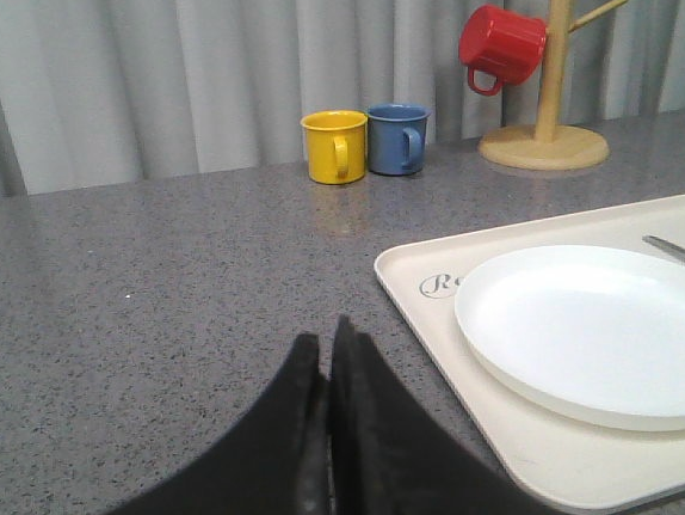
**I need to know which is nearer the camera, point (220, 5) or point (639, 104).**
point (220, 5)

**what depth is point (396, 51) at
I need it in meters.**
0.720 metres

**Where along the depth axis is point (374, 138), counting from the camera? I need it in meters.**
0.669 metres

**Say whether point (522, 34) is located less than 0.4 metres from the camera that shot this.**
nope

